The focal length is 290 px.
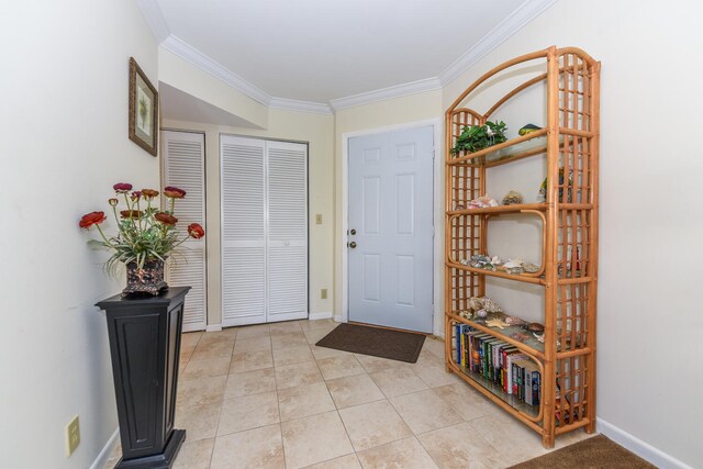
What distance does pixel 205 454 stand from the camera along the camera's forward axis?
4.53 feet

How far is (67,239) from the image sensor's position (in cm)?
110

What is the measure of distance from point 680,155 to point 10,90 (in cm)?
236

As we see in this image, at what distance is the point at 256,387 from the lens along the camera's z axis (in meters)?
1.96

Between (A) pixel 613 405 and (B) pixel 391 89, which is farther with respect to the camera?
(B) pixel 391 89

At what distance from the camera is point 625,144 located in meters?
1.36

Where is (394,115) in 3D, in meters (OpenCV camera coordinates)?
(0.44, -1.19, 2.92)

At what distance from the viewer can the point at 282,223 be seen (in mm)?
3246

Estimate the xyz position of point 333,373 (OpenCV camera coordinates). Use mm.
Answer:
(-132, 1020, 2125)

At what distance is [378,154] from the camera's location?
2.99 m

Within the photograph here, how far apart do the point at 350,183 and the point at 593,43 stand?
6.98 feet

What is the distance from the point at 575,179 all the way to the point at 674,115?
1.30ft

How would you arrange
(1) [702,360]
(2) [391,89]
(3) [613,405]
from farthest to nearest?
(2) [391,89], (3) [613,405], (1) [702,360]

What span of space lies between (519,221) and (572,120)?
0.65m

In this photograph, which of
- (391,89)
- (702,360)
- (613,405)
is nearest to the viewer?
(702,360)

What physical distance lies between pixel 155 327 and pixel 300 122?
8.71ft

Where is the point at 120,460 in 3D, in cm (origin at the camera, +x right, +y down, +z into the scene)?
(-103, 101, 130)

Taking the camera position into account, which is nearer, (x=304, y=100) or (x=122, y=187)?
(x=122, y=187)

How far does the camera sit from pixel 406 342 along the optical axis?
105 inches

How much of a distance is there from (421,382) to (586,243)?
51.9 inches

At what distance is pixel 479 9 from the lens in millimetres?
1823

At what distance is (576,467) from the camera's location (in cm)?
127

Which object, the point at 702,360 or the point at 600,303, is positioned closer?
the point at 702,360
